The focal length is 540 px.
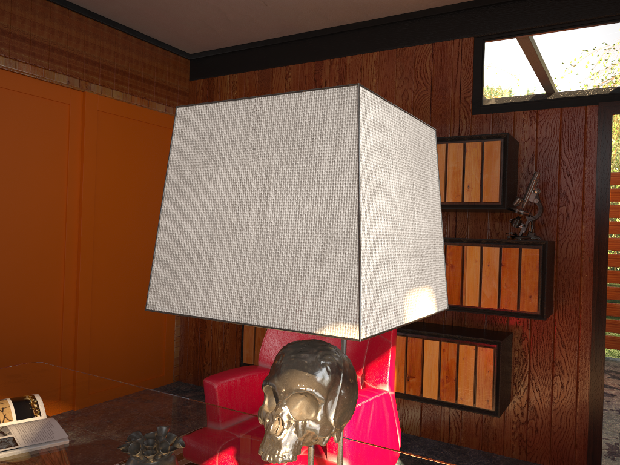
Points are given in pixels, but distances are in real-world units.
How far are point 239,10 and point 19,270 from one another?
2059 millimetres

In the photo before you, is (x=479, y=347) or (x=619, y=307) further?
(x=619, y=307)

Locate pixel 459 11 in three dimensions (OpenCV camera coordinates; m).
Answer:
(0.88, -1.30, 3.16)

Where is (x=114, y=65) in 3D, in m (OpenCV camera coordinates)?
(-1.32, -1.13, 3.63)

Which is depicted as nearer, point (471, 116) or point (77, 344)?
point (471, 116)

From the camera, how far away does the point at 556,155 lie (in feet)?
9.45

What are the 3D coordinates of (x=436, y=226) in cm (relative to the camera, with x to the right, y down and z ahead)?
(19, -1, 80)

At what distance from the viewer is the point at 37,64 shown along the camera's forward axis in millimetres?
3155

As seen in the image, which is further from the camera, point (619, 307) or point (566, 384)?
point (619, 307)

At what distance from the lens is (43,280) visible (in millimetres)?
3284

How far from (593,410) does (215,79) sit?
3.30m

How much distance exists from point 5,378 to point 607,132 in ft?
9.66

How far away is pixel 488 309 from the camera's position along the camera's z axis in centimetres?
276

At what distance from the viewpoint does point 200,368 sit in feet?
13.5

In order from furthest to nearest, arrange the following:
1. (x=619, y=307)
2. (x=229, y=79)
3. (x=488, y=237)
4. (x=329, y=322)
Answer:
1. (x=619, y=307)
2. (x=229, y=79)
3. (x=488, y=237)
4. (x=329, y=322)

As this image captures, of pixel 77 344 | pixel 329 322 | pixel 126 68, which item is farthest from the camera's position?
pixel 126 68

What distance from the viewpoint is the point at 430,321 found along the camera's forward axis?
3216mm

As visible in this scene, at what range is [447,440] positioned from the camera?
3152 millimetres

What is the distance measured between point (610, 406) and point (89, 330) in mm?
3736

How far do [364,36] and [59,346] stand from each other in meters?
2.77

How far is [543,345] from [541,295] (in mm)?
411

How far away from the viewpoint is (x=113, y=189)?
3676mm

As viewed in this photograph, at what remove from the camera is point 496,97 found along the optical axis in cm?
307
